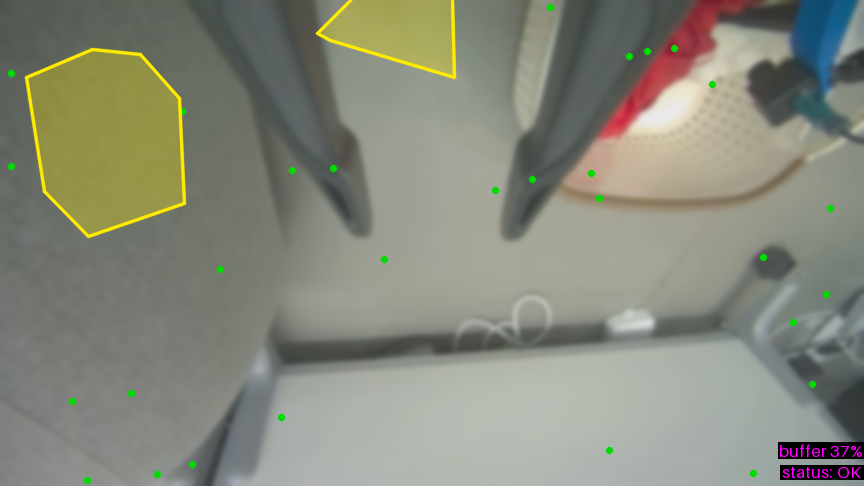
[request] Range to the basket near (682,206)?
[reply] Roughly 32.4 centimetres.
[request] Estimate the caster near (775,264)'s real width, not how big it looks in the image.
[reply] About 6.7 centimetres, judging by the image.
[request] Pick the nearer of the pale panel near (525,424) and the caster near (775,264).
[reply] The pale panel, it seems.
